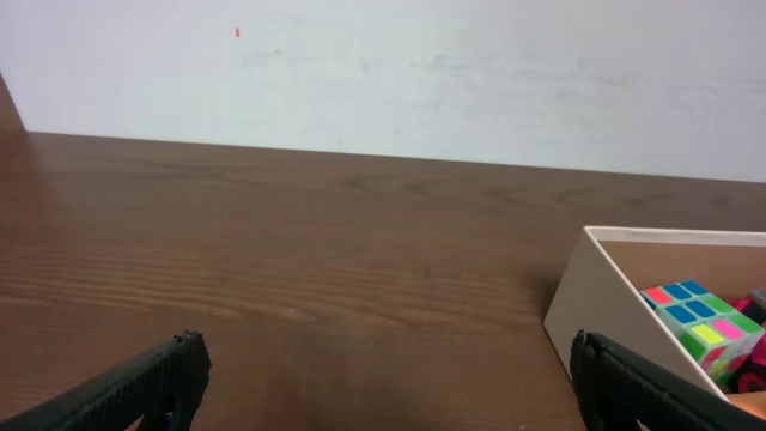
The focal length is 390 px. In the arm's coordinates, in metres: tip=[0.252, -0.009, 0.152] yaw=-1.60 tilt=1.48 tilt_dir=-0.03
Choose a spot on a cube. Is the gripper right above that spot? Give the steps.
Cube: pixel (705, 326)
Going straight down, the gripper lands: below the picture
Gap right in the picture ≈ 0.226 m
Gap up in the picture ≈ 0.121 m
Picture right, in the arm's axes = (cos(yaw), sin(yaw)) = (cos(-1.60), sin(-1.60)) = (-0.029, -1.000)
Picture up, in the arm's axes = (-sin(yaw), cos(yaw)) = (1.000, -0.029)
Move = gap right × picture right + gap up × picture up = 0.226 × (-0.029, -1.000) + 0.121 × (1.000, -0.029) = (0.114, -0.230) m
New position = tip + move = (0.252, -0.009) + (0.114, -0.230) = (0.366, -0.239) m
Distance to move = √(0.114² + (-0.230)²) = 0.257 m
Lined up (within 0.02 m)? 0.257 ≥ 0.02, so no
